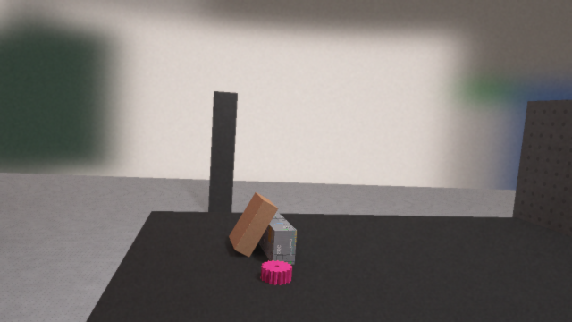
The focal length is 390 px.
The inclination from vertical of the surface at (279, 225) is 90 degrees.
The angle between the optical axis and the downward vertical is 84 degrees.
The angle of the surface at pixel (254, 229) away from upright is 0 degrees.
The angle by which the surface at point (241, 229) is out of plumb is 27 degrees.
